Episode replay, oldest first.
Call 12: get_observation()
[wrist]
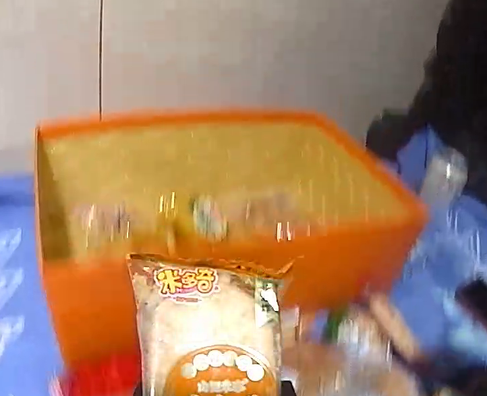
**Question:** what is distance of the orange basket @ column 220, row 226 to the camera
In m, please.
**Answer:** Roughly 0.411m from the viewpoint.

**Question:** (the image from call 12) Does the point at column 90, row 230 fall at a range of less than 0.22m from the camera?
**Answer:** no

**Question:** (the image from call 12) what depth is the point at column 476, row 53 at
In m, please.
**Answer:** Estimated at 0.560m.

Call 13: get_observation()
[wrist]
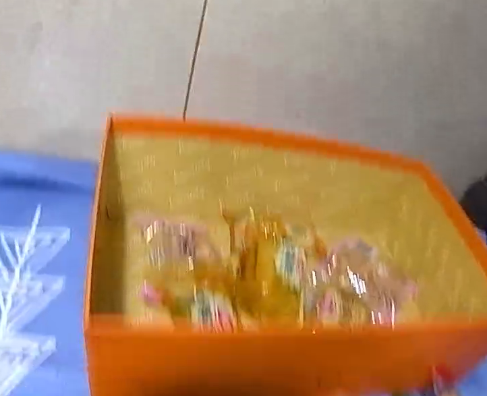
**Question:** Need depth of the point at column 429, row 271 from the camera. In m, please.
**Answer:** I'd estimate 0.413m.

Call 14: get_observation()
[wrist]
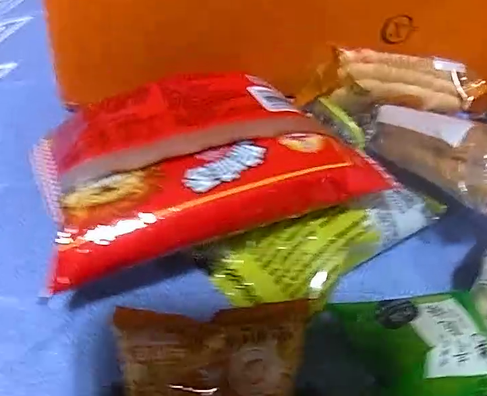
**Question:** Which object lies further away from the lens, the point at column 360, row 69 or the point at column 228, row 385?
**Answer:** the point at column 360, row 69

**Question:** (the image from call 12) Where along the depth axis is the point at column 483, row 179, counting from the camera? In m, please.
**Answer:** 0.598m or so.

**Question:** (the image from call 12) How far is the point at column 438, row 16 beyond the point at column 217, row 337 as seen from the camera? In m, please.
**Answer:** 0.501m.

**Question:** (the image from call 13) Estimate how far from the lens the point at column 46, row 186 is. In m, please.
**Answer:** Estimated at 0.419m.

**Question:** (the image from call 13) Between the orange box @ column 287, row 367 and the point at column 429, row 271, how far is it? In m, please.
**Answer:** Just about 0.249m.

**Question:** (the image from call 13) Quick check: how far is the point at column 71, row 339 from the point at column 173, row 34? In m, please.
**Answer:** Approximately 0.306m.

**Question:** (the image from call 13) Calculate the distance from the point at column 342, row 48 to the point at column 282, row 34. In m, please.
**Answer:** I get 0.070m.

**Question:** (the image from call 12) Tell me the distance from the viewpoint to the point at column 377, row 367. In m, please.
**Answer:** Somewhere near 0.317m.

